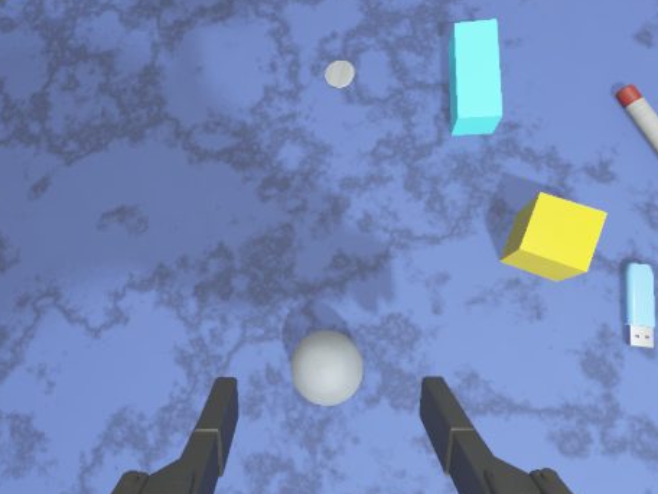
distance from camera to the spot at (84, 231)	30.0 cm
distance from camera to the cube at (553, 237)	22.4 cm
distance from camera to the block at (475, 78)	26.8 cm
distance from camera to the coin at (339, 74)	30.5 cm
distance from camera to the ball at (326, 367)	21.2 cm
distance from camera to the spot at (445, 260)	26.4 cm
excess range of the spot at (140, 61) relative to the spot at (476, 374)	8.9 cm
